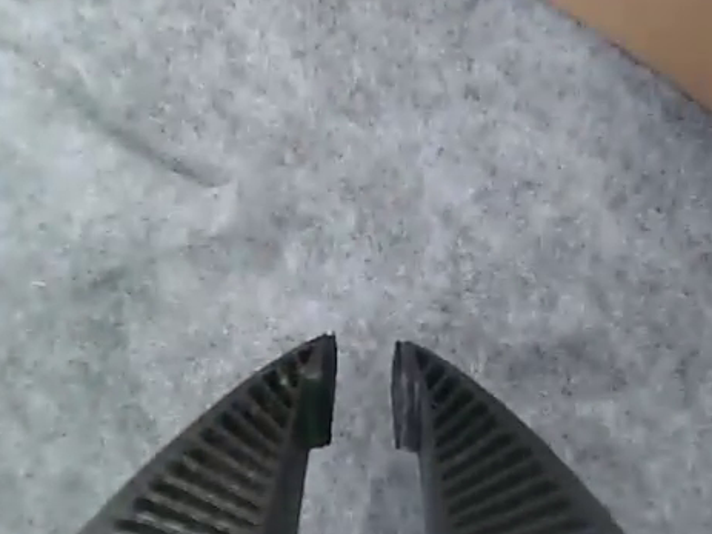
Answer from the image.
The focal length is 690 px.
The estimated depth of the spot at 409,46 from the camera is 157 millimeters.
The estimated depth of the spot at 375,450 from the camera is 146 millimeters.
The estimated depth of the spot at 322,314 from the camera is 149 millimeters.
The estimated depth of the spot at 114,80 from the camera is 153 millimeters.
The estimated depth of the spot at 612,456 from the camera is 148 millimeters.
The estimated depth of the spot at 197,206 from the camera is 151 millimeters.
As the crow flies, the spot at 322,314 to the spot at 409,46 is 64 millimeters.
